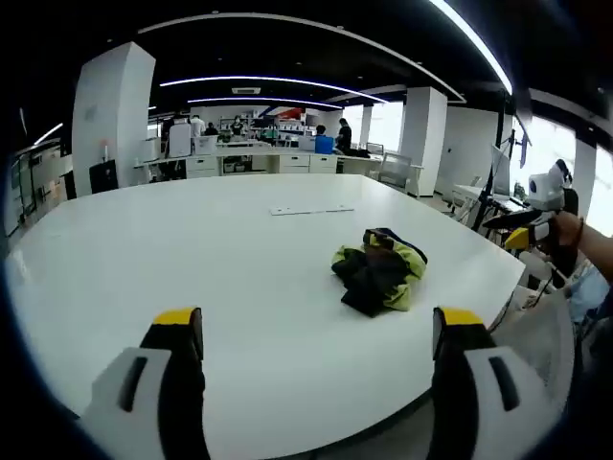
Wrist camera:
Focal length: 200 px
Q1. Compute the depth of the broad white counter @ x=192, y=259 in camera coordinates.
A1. approx. 0.363 meters

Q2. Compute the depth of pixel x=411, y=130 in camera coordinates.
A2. approx. 3.995 meters

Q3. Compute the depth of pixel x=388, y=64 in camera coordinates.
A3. approx. 2.968 meters

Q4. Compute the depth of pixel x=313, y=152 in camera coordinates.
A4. approx. 2.687 meters

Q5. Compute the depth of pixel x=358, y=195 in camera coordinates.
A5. approx. 0.899 meters

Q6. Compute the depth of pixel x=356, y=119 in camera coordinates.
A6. approx. 6.230 meters

